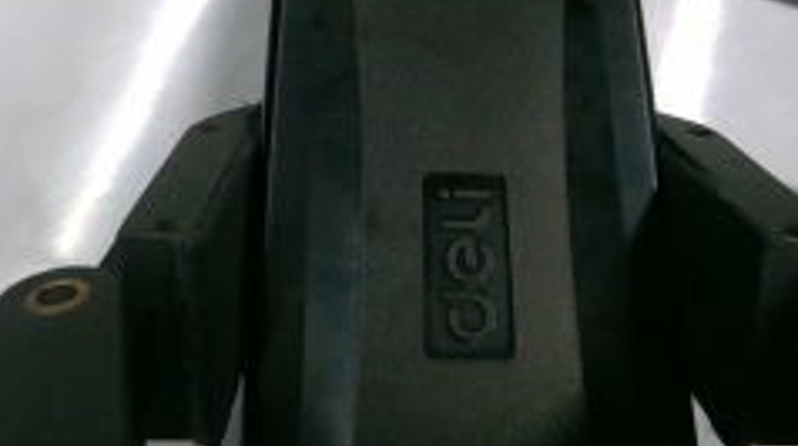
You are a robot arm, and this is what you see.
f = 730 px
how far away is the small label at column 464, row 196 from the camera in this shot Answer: About 0.080 metres.
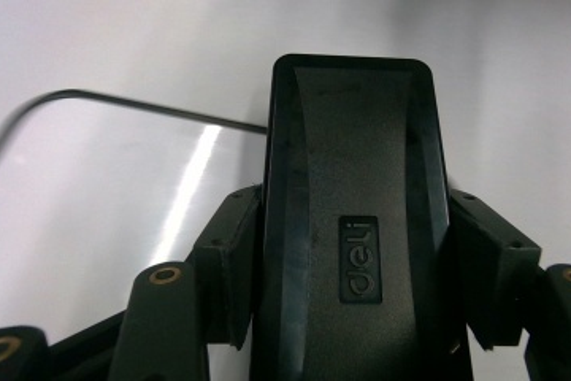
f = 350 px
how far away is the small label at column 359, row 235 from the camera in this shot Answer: About 0.079 metres.
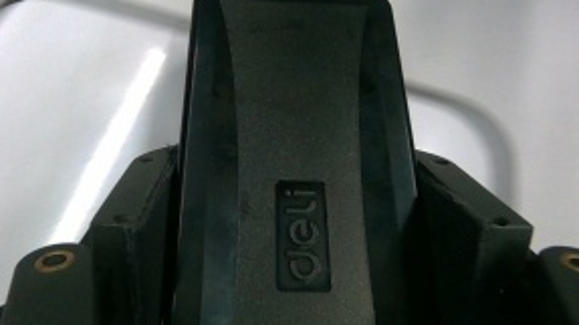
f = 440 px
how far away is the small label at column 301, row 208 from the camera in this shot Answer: About 0.079 metres.
